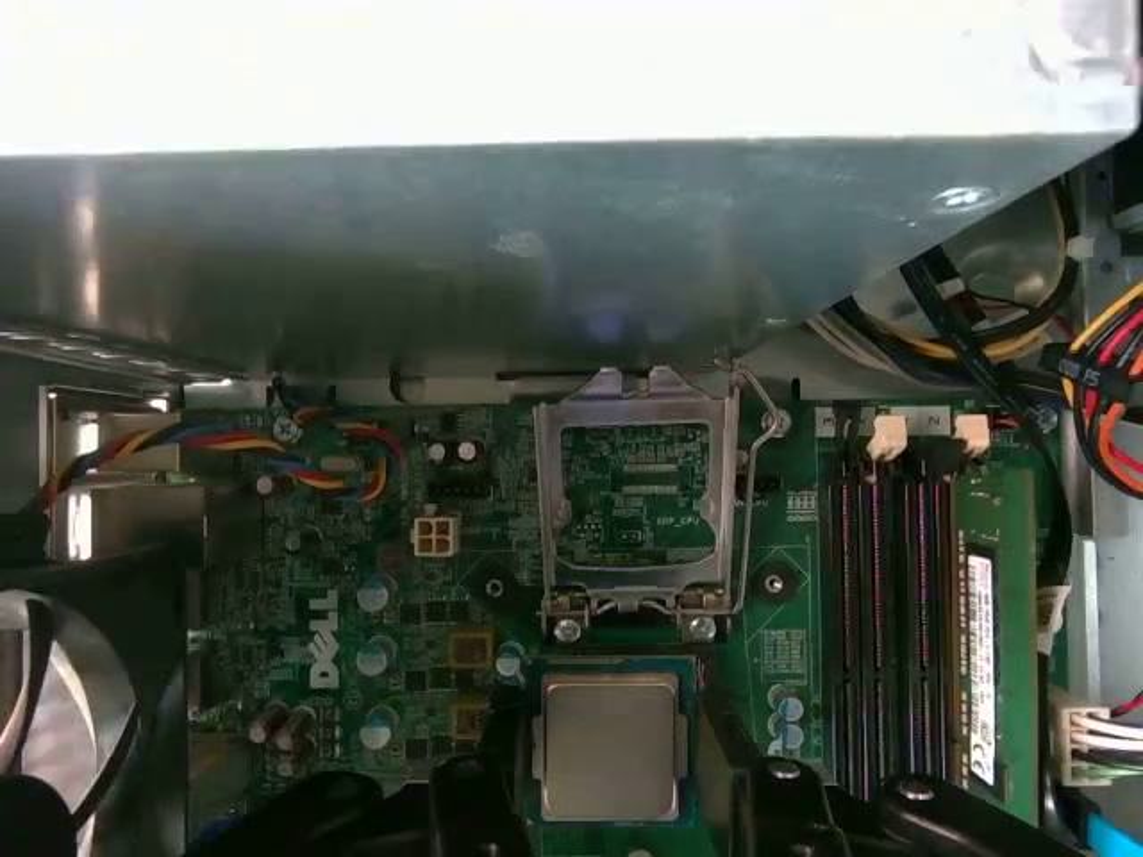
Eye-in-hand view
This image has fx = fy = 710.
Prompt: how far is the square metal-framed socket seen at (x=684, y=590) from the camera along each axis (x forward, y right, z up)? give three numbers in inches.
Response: 7.4, 1.2, -1.6

